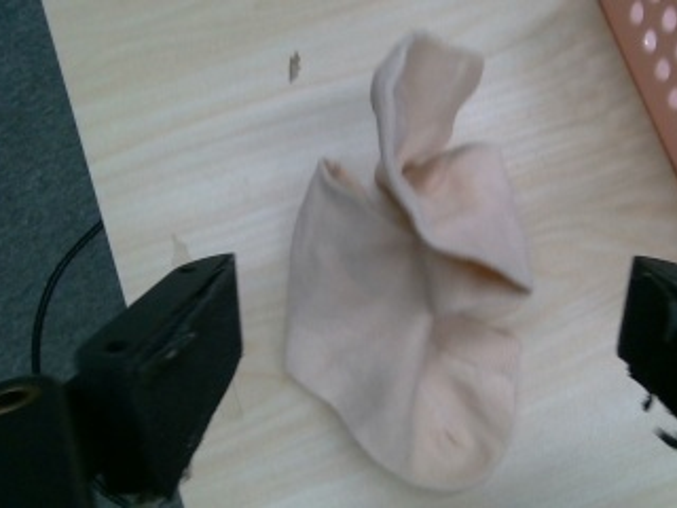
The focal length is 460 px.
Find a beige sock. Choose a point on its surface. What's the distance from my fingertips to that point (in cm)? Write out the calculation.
Where the fingertips would meet: at (428, 284), depth ≈ 11.4 cm
Beige sock: at (409, 259), depth ≈ 21.6 cm
Ahead = object depth - fingertip depth = 21.6 - 11.4 = 10.2 cm
Right of the fingertips ≈ 0.0 cm
Down from the fingertips ≈ -0.5 cm
Straight-line distance = sqrt(ahead^2 + right^2 + down^2) = sqrt(10.2^2 + 0.0^2 + (-0.5)^2) = 10.2 cm
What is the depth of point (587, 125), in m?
0.230
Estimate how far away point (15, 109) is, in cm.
87.6
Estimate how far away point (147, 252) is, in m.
0.218
